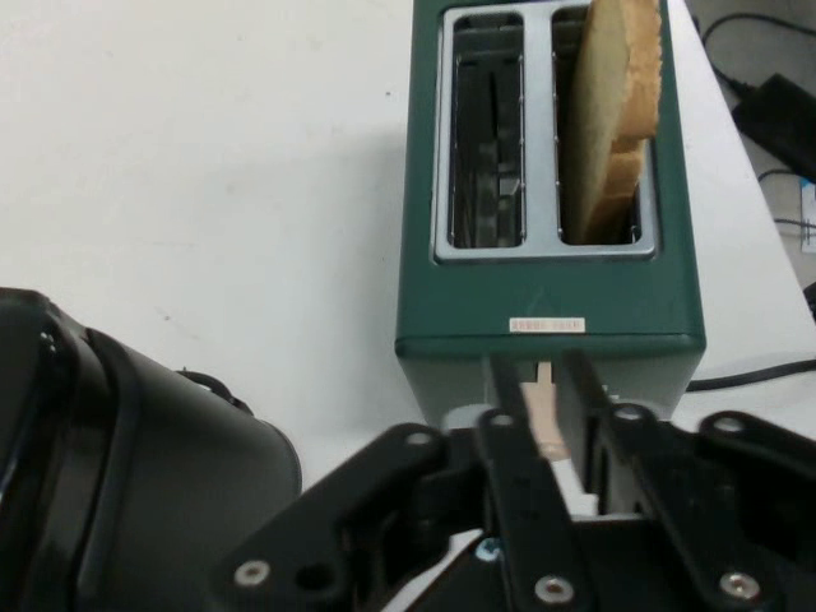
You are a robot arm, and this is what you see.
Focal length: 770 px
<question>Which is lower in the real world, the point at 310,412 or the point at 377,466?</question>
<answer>point at 310,412</answer>
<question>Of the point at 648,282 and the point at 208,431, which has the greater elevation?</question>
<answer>point at 648,282</answer>
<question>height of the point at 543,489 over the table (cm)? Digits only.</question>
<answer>33</answer>
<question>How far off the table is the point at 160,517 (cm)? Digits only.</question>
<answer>16</answer>
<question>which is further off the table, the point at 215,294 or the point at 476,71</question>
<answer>point at 476,71</answer>
